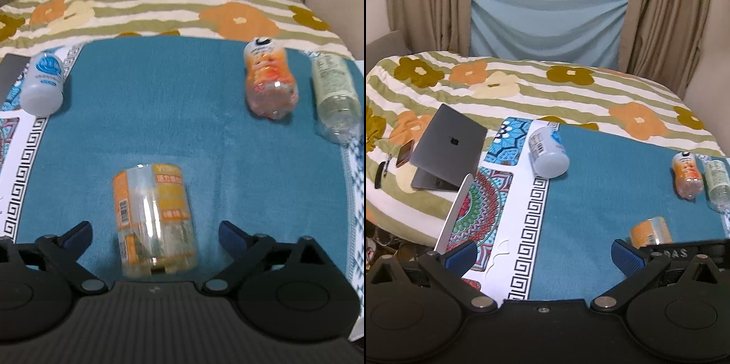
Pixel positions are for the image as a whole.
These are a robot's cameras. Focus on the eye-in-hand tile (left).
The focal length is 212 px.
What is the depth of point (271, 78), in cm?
16.9
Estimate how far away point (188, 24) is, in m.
0.567
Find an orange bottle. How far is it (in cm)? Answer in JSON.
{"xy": [270, 79], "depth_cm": 17.0}
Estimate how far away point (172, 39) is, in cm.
28.6
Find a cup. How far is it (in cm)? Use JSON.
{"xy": [154, 218], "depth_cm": 14.2}
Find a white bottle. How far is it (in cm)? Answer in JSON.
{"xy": [43, 85], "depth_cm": 21.7}
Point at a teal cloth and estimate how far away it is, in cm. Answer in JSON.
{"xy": [151, 119], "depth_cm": 23.6}
